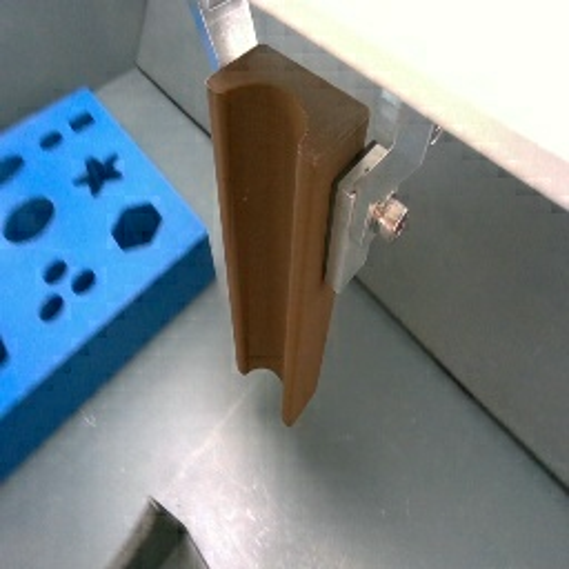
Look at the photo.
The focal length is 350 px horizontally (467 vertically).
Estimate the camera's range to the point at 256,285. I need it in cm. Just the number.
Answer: 18.3
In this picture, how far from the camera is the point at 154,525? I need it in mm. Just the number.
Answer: 183
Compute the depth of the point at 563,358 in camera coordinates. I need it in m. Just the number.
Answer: 0.239
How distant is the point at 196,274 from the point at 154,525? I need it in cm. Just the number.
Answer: 16.2
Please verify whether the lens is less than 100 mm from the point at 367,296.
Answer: No.
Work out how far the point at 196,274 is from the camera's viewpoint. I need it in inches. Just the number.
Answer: 12.1
